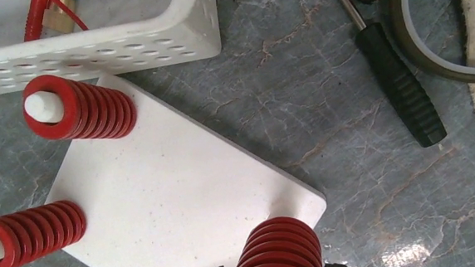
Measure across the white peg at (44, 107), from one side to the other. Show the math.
Real size ≈ 1.4 cm
Edge pixels: (44, 91), (44, 122)
Size in the image = 122 − 91 = 31 px
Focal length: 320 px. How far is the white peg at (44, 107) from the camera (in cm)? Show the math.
Distance = focal length × real size ÷ size in the image = 320 × 1.4 ÷ 31 = 14.5 cm
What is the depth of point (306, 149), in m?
0.199
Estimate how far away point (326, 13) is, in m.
0.187
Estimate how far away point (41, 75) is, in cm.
14.6
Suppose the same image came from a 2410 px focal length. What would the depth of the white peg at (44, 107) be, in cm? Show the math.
Distance = focal length × real size ÷ size in the image = 2410 × 1.4 ÷ 31 = 108.8 cm
